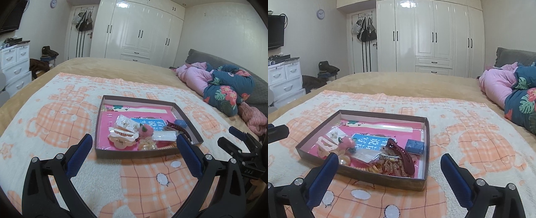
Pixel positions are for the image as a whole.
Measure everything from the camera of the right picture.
> Which object lies further away from the lens, the pink fluffy ornament located at <346, 143> or the spot at pixel <371, 75>?
spot at pixel <371, 75>
> What's the camera depth reading for the small blue box located at <414, 146>? (Unit: inches) Round it.
11
> Distance of the wardrobe located at <433, 35> from the lens? (Unit: inches) Round it.
90
> Check which of the spot at pixel <346, 97> and the spot at pixel <407, 88> is farther from the camera.
spot at pixel <407, 88>
> Would you say the spot at pixel <394, 152> is behind the spot at pixel <390, 27>, depth-wise, from the camera's view?
no
> How far apart, point to point, are the wardrobe located at <433, 35> and the small blue box located at <414, 146>? (Unit: inches) Round it.
104
> If I'm looking through this camera, how far away is the spot at pixel <483, 175>? (Unit: inches) Round it.
8
> What's the distance from my viewpoint to the spot at pixel <347, 31>? (Unit: inches) Round it.
111
